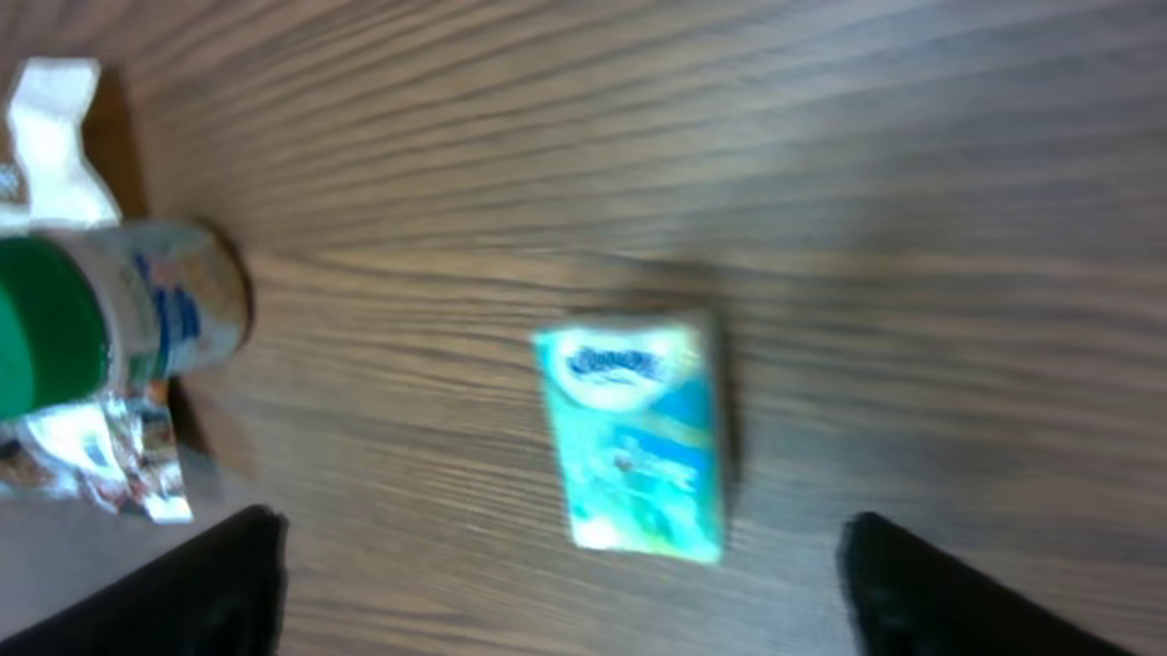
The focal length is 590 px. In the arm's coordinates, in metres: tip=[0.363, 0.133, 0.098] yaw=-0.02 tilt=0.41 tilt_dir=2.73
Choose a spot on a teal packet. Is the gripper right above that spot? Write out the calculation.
Teal packet: pixel (626, 367)
Going straight down, the gripper lands at: (683, 384)
Offset right in the picture ≈ -0.017 m
Offset up in the picture ≈ 0.003 m
Picture right, in the arm's axes = (cos(yaw), sin(yaw)) = (cos(-0.02), sin(-0.02)) = (1.000, -0.020)
Picture up, in the arm's axes = (-sin(yaw), cos(yaw)) = (0.020, 1.000)
Move = offset right × picture right + offset up × picture up = -0.017 × (1.000, -0.020) + 0.003 × (0.020, 1.000) = (-0.017, 0.003) m
Goal = tip + move = (0.363, 0.133) + (-0.017, 0.003) = (0.346, 0.136) m
Length of the move = √((-0.017)² + 0.003²) = 0.017 m
Lined up (within 0.02 m)? 0.017 < 0.02, so yes
